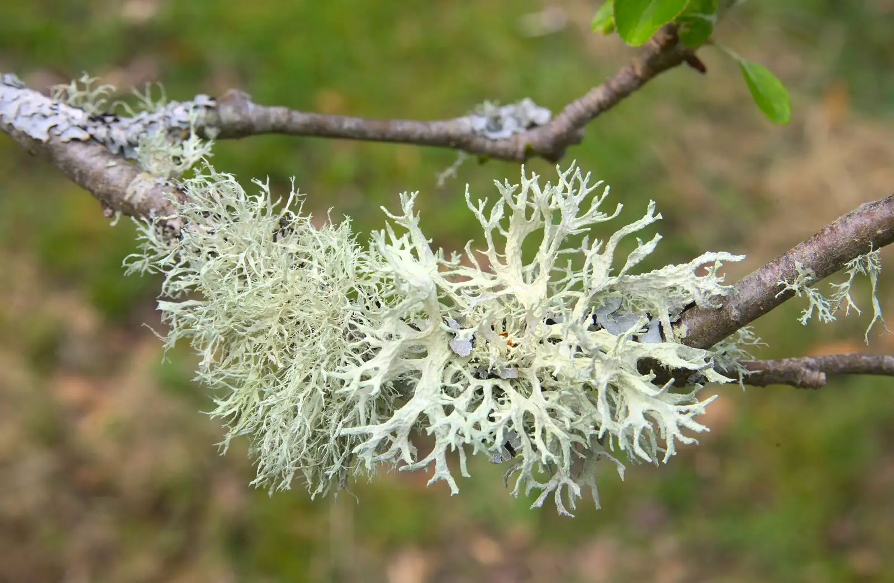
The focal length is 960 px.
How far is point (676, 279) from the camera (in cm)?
14.4
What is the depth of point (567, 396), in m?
0.146
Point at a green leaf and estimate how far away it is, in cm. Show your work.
Location: (766, 91)
Edges: (741, 58), (788, 122)
Apparent size = sqrt((788 - 741)**2 + (122 - 58)**2) = 79 px
Real size ~ 1.5 cm
Distance = focal length * real size / apparent size = 960 * 1.5 / 79 = 18.2 cm
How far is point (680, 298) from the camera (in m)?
0.146
